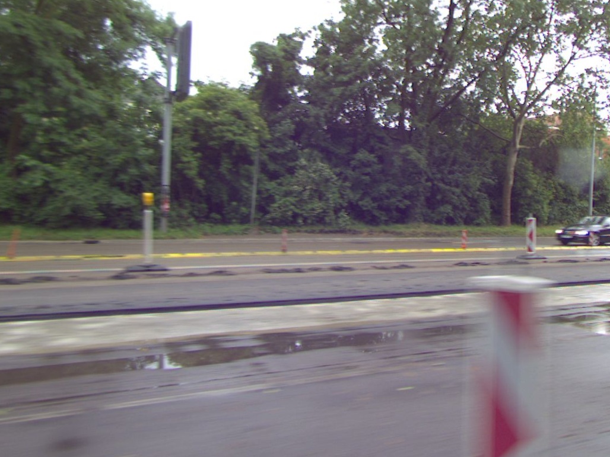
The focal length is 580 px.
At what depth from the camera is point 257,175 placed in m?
26.3

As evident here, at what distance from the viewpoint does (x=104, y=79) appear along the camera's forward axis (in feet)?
85.8

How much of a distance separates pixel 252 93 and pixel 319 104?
3.46 m

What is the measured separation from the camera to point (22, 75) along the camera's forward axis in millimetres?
22289

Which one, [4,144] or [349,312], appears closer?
[349,312]

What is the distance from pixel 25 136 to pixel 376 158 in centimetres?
1658

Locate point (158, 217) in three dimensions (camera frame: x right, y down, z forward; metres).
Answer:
(-5.58, -0.43, 23.05)

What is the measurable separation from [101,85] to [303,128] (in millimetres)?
9242

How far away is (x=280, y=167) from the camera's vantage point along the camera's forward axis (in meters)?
27.5

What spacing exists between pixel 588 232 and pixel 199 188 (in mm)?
16638

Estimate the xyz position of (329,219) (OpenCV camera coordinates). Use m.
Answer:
(1.18, -0.39, 27.01)

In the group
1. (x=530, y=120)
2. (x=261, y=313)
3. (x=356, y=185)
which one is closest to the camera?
(x=261, y=313)

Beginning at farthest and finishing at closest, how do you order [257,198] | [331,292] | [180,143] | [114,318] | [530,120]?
[530,120], [257,198], [180,143], [331,292], [114,318]

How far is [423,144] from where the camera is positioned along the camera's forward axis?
2953cm

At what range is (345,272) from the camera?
11889mm

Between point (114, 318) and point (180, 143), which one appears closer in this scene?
point (114, 318)

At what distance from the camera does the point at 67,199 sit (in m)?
21.3

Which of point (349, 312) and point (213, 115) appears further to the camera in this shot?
point (213, 115)

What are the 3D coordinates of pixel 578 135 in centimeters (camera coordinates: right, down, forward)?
(1803, -587, 3692)

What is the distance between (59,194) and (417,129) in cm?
1677

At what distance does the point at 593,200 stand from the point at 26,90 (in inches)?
1366

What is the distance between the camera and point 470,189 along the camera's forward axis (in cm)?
3219

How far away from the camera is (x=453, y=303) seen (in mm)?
9464
